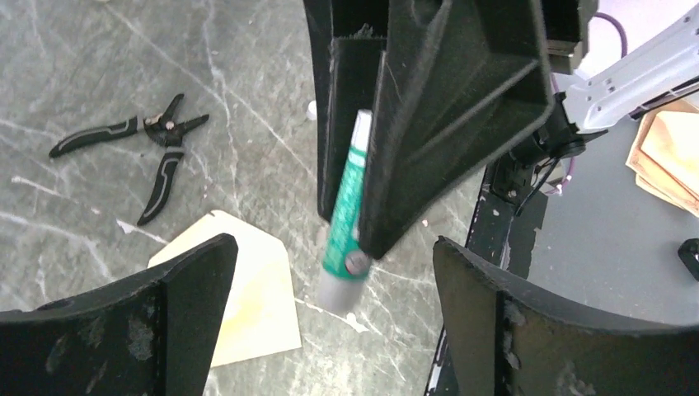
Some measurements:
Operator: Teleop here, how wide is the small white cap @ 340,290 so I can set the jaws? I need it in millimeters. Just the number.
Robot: 16
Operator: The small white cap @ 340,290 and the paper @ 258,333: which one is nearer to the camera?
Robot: small white cap
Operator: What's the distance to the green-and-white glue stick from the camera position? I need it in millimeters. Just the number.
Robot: 127
